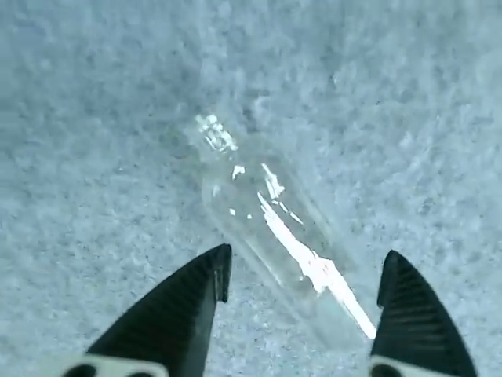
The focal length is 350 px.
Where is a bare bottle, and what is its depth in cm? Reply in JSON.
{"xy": [274, 228], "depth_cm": 16.7}
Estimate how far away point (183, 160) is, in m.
0.148
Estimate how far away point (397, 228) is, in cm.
17.2
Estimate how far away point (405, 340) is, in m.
0.082
